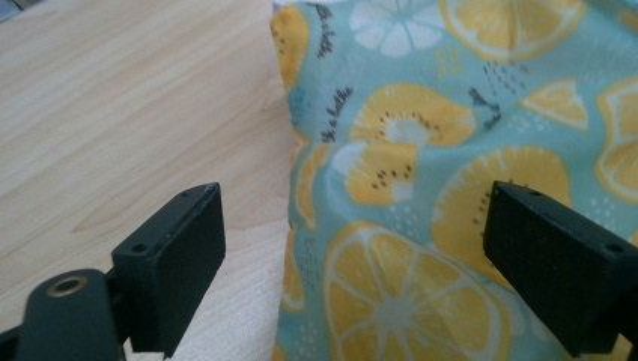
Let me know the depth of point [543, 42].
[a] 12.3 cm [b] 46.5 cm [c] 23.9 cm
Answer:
[a] 12.3 cm
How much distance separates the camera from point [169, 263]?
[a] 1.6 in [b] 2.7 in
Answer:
[b] 2.7 in
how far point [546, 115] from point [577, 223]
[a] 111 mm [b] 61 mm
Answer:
[b] 61 mm
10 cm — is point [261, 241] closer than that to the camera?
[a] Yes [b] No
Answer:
[b] No
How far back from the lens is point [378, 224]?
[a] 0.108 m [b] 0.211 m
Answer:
[a] 0.108 m
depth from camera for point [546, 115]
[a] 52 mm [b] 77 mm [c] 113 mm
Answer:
[c] 113 mm
